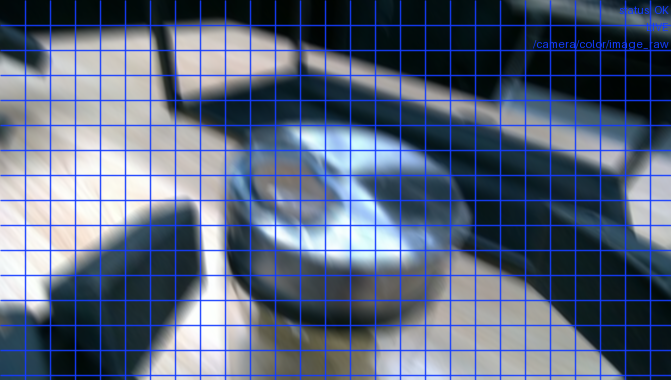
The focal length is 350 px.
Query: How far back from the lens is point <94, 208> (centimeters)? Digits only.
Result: 21.7
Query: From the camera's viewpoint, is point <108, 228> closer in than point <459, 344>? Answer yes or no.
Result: No.
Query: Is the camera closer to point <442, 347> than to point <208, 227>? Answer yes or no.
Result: Yes.
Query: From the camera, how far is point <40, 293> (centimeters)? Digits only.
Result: 16.6
